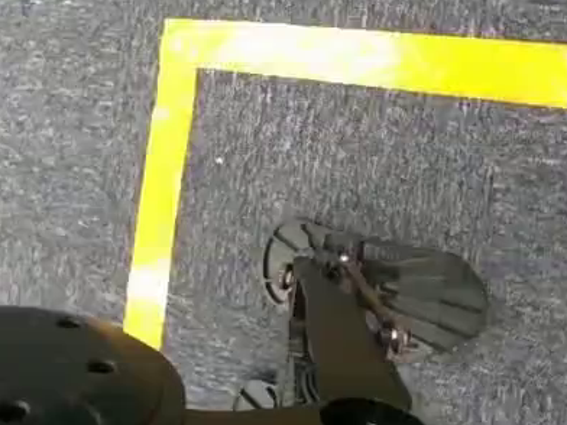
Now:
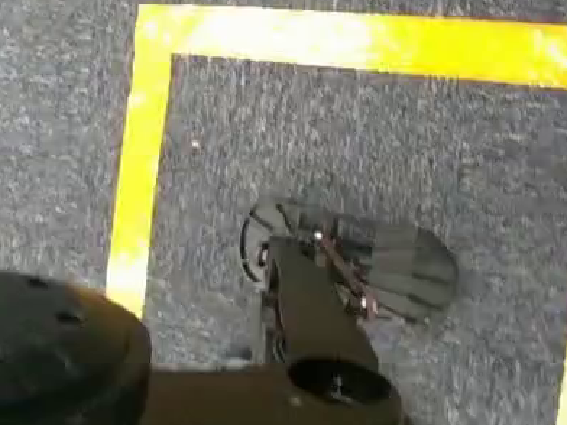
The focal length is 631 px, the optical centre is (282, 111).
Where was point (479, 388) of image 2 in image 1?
[508, 421]
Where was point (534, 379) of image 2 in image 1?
[566, 414]
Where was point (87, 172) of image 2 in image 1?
[110, 186]
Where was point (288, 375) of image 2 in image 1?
[321, 419]
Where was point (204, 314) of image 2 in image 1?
[225, 333]
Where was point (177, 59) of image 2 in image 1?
[202, 74]
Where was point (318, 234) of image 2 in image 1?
[344, 257]
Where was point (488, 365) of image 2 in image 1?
[517, 397]
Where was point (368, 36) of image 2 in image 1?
[397, 55]
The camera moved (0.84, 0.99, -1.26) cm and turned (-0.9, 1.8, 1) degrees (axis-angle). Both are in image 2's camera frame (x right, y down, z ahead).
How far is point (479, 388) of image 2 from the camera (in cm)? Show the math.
Match in image 1: (508, 421)
Lens distortion: small
With the camera's turn undone = (508, 421) rotated by (0.9, -1.8, -1) degrees = (489, 402)
Shift in y = 402 - 388 = 14 px
Pixels from centre = 402 - 111 = 291 px
Depth = (focal length × move down - pixels from centre × move ahead) / shift = (631 × 0.99 - 291 × (-1.26)) / 14 = (624.69 - (-366.66)) / 14 = 991.35 / 14 = 70.8 cm
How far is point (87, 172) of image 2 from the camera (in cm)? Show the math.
Match in image 1: (110, 186)
Lens distortion: small
With the camera's turn undone = (110, 186) rotated by (0.9, -1.8, -1) degrees = (90, 180)
Shift in y = 180 - 172 = 8 px, too small to triangulate
Depth by eye ≈ 96.5 cm
